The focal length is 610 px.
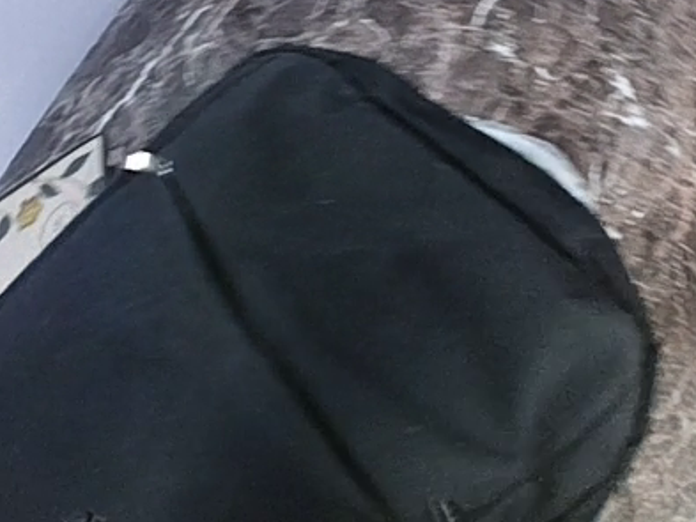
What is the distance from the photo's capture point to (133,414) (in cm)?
22.9

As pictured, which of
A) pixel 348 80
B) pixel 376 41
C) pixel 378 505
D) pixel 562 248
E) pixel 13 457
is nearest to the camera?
pixel 378 505

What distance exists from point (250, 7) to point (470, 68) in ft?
0.853

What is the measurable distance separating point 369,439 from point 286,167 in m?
0.131

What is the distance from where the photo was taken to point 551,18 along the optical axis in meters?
0.391

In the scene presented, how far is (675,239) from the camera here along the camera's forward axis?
286 mm

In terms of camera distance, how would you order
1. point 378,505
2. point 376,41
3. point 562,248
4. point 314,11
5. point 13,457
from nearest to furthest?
1. point 378,505
2. point 562,248
3. point 13,457
4. point 376,41
5. point 314,11

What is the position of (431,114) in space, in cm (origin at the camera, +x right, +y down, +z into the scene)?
(3.9, -6.7, 27.3)

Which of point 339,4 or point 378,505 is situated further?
point 339,4

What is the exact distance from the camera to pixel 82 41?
0.680 metres

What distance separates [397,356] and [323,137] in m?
0.115

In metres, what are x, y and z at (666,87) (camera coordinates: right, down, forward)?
(0.198, -0.100, 0.328)

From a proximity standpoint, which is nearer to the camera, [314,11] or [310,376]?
[310,376]

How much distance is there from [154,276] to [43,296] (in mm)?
89

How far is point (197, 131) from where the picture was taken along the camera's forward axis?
306mm

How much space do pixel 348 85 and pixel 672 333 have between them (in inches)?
7.88

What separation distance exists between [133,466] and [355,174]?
15.1 centimetres

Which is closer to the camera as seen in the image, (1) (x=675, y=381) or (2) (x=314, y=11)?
(1) (x=675, y=381)

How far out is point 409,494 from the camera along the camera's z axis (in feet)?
0.606

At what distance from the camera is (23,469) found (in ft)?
0.786

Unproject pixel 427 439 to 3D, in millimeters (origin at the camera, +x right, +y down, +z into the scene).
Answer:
(27, 58, 192)

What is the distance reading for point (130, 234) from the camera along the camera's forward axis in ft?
0.923

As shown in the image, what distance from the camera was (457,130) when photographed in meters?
0.261
